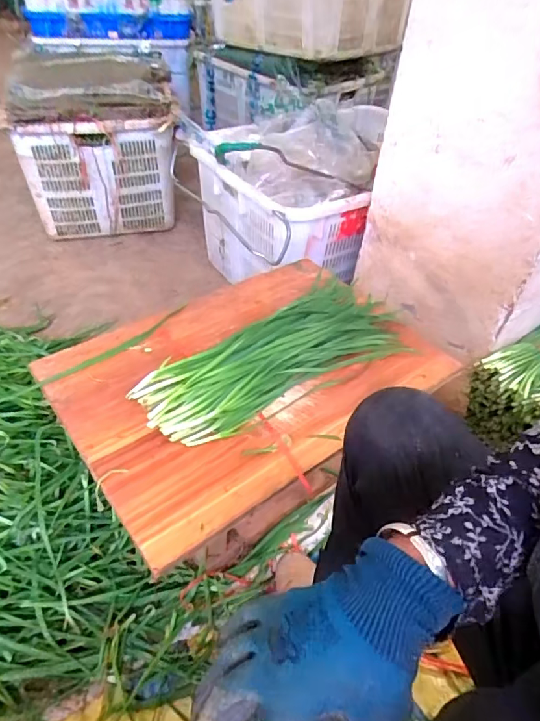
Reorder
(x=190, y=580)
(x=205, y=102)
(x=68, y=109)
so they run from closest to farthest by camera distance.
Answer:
(x=190, y=580)
(x=68, y=109)
(x=205, y=102)

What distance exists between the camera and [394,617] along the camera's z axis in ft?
0.871

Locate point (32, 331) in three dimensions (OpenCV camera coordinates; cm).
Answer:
(-60.0, -7.3, 122.2)

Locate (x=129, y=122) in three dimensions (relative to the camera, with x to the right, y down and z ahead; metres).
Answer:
(-0.357, -0.604, 1.226)

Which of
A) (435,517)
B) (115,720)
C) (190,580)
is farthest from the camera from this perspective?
(190,580)

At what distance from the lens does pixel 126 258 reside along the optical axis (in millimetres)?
1424

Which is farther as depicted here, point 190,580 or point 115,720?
point 190,580

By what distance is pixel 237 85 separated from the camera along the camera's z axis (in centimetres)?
154.9

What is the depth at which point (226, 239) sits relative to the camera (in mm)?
1207

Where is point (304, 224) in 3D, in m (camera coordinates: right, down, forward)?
(0.071, -0.279, 0.992)

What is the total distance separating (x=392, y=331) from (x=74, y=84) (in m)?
1.158

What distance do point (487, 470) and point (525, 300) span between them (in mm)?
638

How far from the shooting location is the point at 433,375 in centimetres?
75.4

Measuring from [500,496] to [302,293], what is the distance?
63.3 cm

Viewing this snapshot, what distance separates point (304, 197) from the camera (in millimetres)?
1101

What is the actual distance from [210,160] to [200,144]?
0.239 feet

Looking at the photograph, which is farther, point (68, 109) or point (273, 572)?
point (68, 109)

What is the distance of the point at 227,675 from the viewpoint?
288 millimetres

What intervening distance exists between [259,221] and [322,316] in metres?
0.366

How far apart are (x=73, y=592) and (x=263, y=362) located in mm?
458

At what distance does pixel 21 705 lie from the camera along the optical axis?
65.3 centimetres

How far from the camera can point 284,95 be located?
109.9 centimetres
